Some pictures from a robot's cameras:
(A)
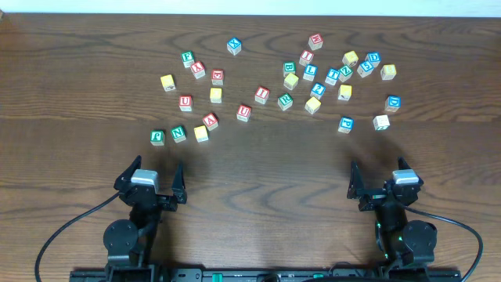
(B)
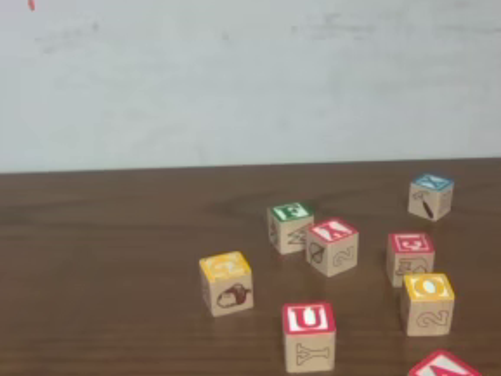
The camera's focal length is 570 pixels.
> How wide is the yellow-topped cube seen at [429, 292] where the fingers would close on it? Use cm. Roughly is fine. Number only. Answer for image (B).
3
